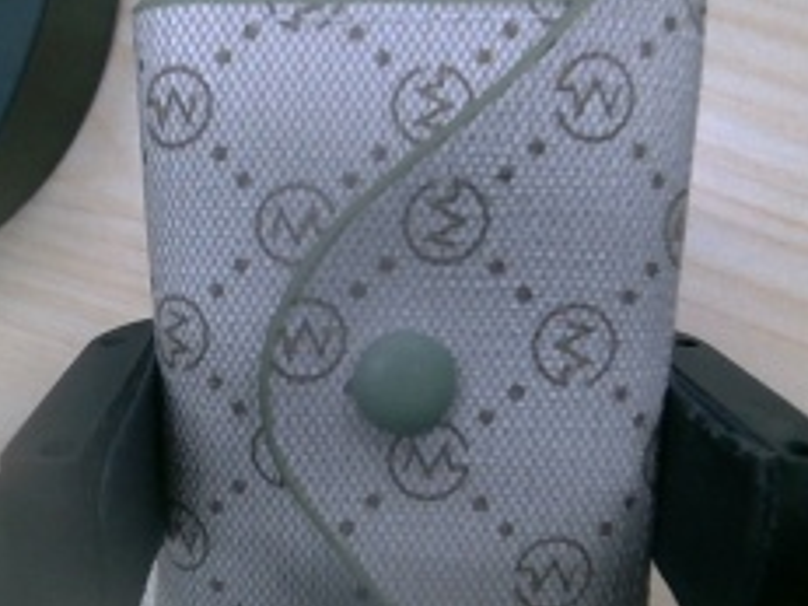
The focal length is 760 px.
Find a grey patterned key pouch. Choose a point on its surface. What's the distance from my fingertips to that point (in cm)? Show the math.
Where the fingertips would meet: at (380, 369), depth ≈ 11.2 cm
Grey patterned key pouch: at (417, 141), depth ≈ 7.1 cm
Forward = object depth - fingertip depth = 7.1 - 11.2 = -4.1 cm
Right of the fingertips ≈ 0.0 cm
Down from the fingertips ≈ -2.4 cm
Total distance = √(forward² + right² + down²) = √((-4.1)² + 0.0² + (-2.4)²) = 4.8 cm
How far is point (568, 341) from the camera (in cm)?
7.3
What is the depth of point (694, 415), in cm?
7.6
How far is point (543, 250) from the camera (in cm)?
7.2
